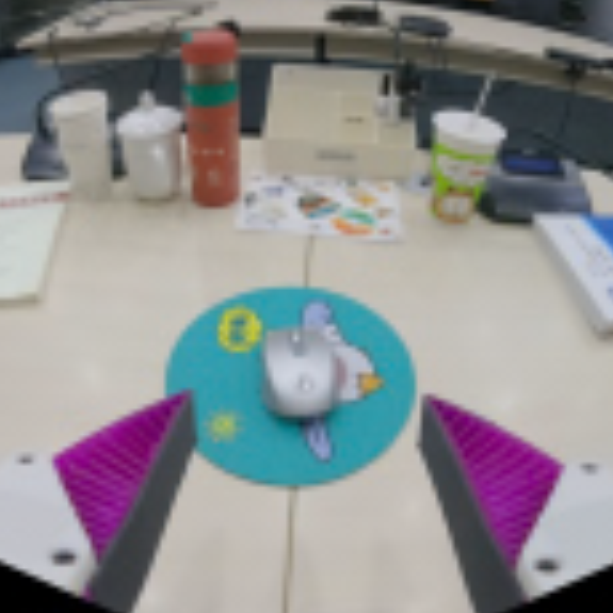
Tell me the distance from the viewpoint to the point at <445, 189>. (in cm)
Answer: 54.5 cm
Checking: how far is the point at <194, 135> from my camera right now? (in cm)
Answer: 52.8 cm
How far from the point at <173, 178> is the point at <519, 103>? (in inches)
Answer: 129.6 in
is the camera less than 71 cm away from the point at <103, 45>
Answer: No
